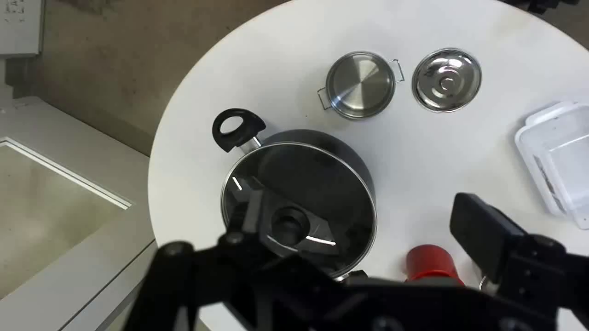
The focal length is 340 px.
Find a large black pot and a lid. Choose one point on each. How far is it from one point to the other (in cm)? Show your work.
Large black pot: at (303, 168), depth ≈ 49.9 cm
Lid: at (447, 76), depth ≈ 50.0 cm
Offset in the image plane ≈ 25.2 cm
Depth offset = 50.0 - 49.9 = 0.1 cm
Straight-line distance = sqrt(offset in the image plane^2 + depth offset^2) = sqrt(25.2^2 + 0.1^2) = 25.2 cm
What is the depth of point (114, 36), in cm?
147.8
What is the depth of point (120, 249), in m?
1.102
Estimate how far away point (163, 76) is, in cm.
148.5
